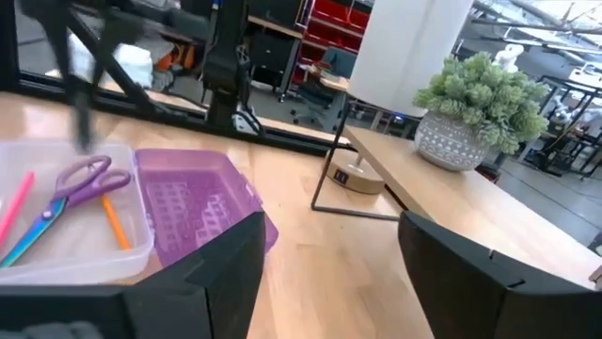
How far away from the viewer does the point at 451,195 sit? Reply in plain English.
It's 31.8 centimeters away.
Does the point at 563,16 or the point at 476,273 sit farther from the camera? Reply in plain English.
The point at 563,16 is further away.
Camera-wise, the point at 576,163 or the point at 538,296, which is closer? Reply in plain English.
Should be the point at 538,296.
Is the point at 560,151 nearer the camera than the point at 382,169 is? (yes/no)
no
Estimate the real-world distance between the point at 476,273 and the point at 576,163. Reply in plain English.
Best guess: 569.0 centimeters.
